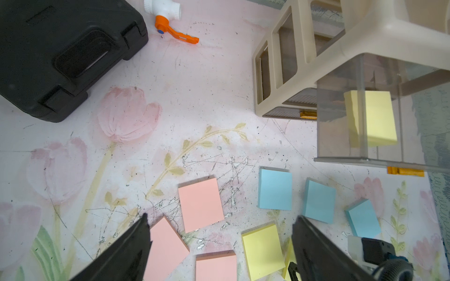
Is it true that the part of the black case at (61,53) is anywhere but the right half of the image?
Yes.
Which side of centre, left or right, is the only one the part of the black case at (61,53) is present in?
Left.
